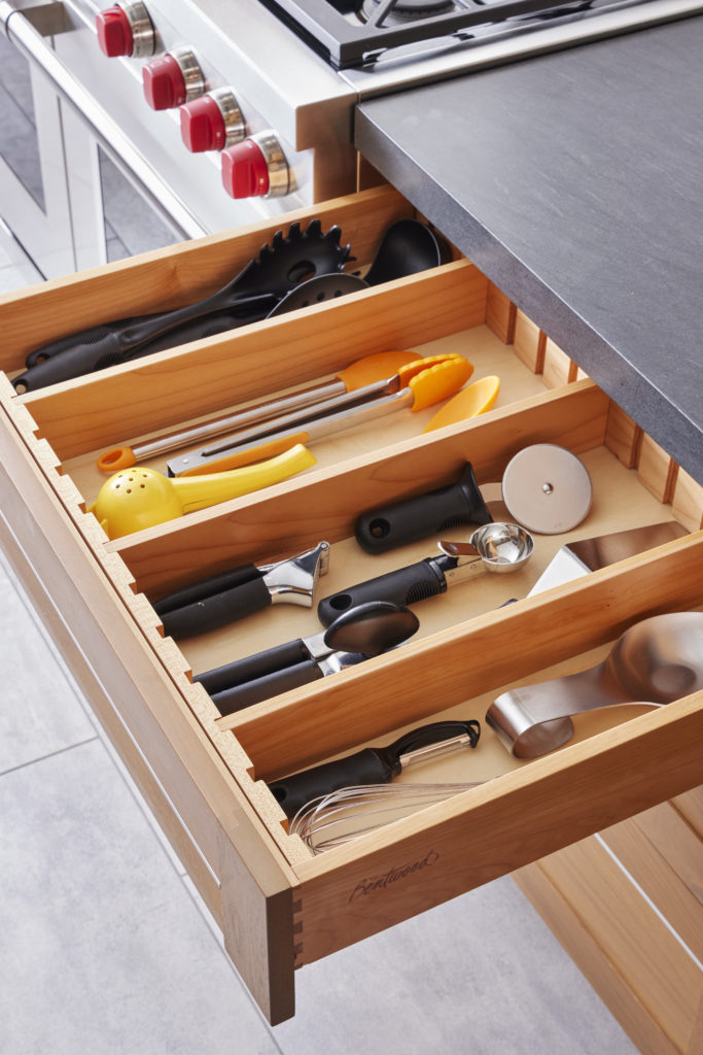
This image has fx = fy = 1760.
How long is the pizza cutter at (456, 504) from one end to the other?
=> 19.2cm.
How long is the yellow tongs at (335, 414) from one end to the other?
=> 27.0cm.
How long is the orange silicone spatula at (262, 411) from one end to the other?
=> 28.2cm.
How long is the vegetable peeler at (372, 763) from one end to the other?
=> 15.5cm.
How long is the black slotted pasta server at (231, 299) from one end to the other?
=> 31.6cm.
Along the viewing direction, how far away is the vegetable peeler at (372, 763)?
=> 125.9cm.
